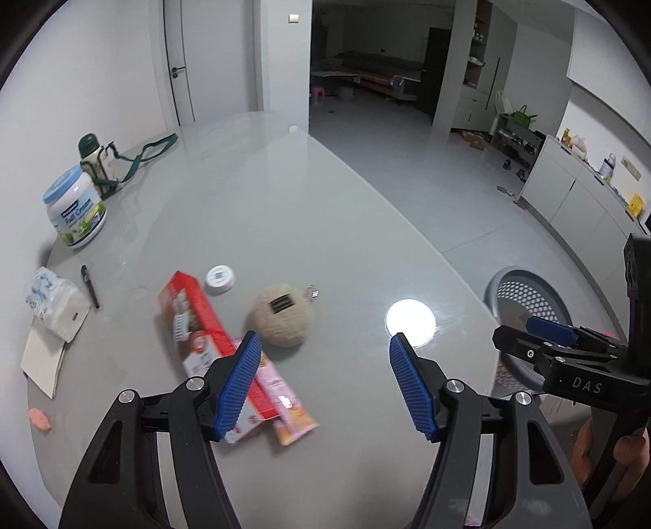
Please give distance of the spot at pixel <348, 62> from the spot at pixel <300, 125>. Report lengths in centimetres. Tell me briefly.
Approximately 435.5cm.
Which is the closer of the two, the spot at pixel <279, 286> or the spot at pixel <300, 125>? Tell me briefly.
The nearer one is the spot at pixel <279, 286>.
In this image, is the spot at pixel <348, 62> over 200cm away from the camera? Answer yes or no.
Yes
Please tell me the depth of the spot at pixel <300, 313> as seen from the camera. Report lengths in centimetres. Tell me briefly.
26.7cm.
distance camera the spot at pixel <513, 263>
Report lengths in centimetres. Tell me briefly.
It's roughly 141.0cm from the lens.
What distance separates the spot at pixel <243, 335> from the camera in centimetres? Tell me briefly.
Estimated at 28.9cm.
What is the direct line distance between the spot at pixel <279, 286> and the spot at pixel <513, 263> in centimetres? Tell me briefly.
That's roughly 178.8cm.
